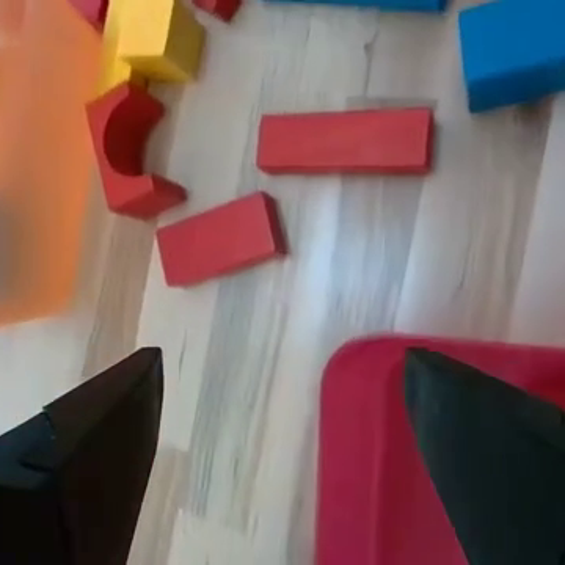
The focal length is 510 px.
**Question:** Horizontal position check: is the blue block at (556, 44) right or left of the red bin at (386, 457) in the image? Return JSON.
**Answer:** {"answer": "right"}

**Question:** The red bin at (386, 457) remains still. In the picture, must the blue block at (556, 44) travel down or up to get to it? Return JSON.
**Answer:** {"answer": "down"}

